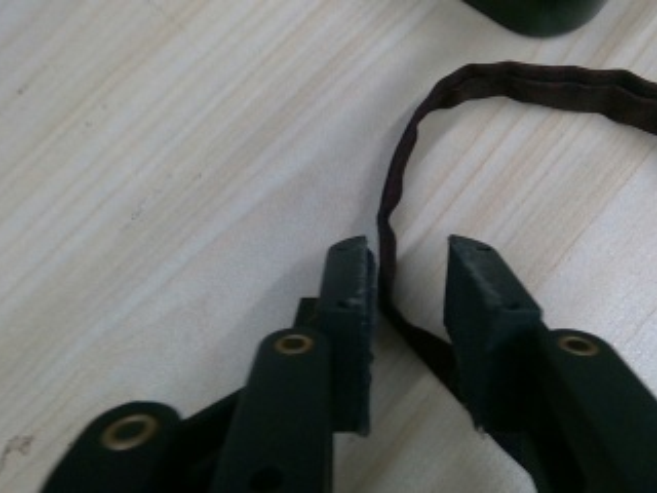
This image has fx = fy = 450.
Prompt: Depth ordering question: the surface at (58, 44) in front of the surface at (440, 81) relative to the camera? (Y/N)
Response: N

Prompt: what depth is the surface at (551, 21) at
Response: Around 11.9 centimeters

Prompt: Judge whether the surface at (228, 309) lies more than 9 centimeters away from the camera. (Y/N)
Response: Y

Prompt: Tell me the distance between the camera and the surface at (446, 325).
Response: Around 10.8 centimeters

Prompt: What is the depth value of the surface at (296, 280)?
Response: Around 12.2 centimeters

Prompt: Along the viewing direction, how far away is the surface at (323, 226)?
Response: Around 12.3 centimeters

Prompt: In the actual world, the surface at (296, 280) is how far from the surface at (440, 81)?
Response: Around 6.7 centimeters

